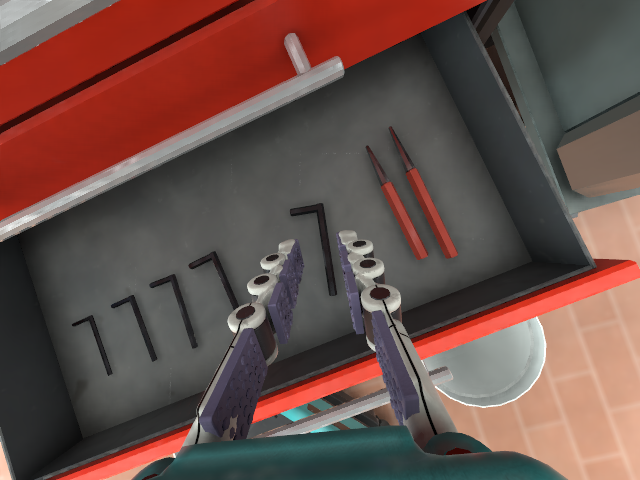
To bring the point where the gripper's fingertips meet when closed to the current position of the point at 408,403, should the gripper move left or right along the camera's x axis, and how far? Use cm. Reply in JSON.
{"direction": "right", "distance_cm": 2.1}

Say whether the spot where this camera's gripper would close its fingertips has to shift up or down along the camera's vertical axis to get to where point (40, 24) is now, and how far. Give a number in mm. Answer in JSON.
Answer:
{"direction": "up", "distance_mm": 82}

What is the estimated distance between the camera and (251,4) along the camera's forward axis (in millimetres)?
129

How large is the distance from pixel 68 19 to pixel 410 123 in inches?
10.85

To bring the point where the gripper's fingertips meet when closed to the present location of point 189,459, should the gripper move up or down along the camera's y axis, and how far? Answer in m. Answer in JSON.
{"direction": "down", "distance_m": 0.026}

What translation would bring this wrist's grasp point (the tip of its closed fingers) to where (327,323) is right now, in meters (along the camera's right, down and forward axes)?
(0.009, 0.082, 0.122)

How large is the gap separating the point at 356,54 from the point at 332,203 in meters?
0.138

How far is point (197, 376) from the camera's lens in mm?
284

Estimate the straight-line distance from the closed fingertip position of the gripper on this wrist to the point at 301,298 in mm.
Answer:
139

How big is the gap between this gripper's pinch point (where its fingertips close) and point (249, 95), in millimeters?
145

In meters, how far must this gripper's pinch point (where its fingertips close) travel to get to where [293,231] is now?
0.136

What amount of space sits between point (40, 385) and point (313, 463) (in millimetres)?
429

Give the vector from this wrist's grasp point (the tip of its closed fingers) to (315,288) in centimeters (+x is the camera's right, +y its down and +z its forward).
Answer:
(-0.5, 4.2, 12.5)

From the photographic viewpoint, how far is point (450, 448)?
4.5cm

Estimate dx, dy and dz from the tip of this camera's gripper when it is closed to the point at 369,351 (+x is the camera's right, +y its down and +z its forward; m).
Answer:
(0.044, 0.083, 0.058)

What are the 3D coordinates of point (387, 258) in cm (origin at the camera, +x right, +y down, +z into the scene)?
(7.6, 2.1, 26.8)

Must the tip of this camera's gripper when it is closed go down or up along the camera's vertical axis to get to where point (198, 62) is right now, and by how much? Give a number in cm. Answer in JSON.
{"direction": "up", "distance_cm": 12.4}

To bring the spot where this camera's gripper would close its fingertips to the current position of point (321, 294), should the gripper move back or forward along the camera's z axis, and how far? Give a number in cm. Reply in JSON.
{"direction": "forward", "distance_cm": 12.4}

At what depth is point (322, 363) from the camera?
22.1cm

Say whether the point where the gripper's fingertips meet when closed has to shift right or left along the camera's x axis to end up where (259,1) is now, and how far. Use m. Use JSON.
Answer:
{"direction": "left", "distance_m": 0.033}
